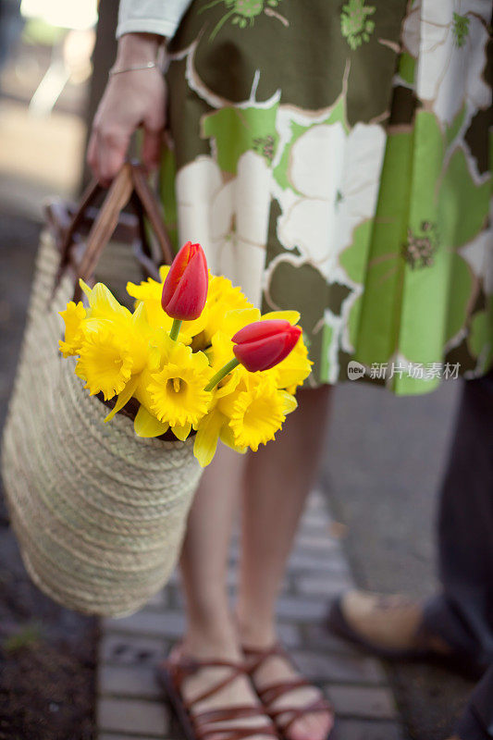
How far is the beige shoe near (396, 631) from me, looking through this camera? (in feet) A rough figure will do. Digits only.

6

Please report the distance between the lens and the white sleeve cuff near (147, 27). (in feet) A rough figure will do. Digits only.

5

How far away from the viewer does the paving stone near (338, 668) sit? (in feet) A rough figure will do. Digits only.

6

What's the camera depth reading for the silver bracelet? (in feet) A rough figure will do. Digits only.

5

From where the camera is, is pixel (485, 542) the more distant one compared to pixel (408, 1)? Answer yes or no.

Yes.

